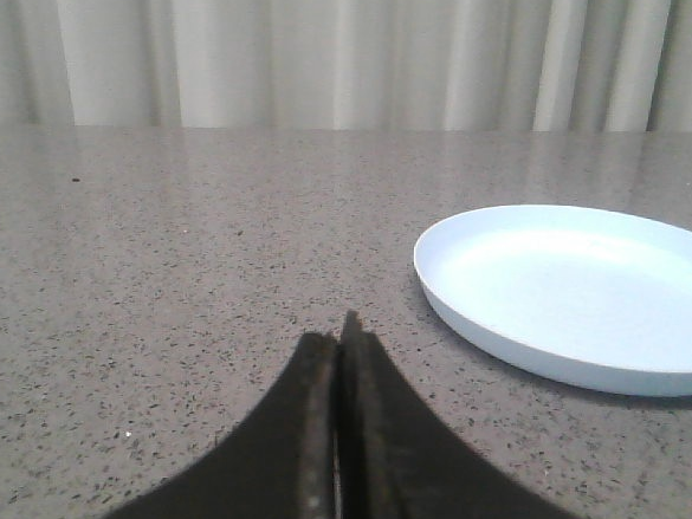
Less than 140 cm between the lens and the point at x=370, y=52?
Yes.
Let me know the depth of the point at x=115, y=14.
64.6 cm.
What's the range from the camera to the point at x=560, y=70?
65.9 cm.
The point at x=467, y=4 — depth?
63.0 cm.
